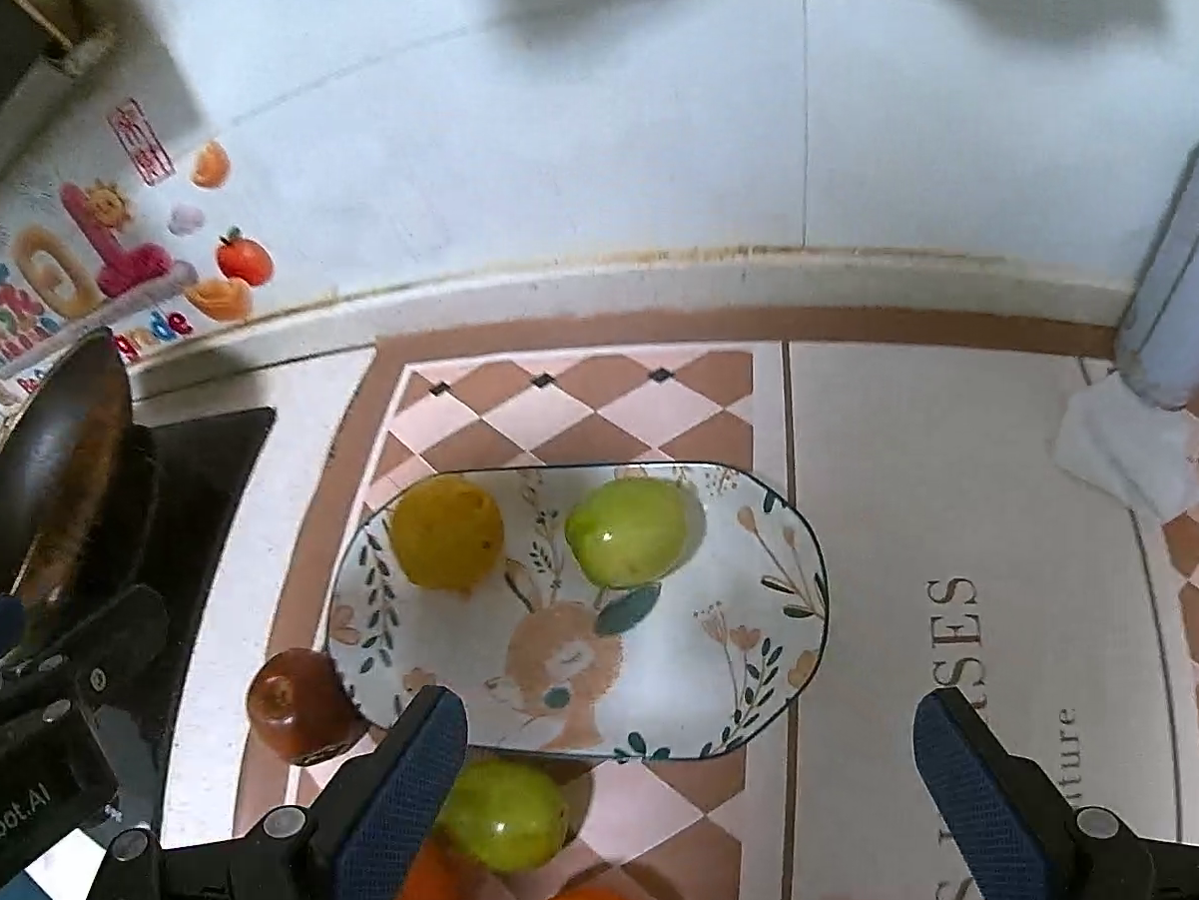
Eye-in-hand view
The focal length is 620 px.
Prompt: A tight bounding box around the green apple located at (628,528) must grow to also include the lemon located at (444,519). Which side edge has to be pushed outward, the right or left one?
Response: Left

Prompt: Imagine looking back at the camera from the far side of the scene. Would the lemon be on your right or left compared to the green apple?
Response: Right

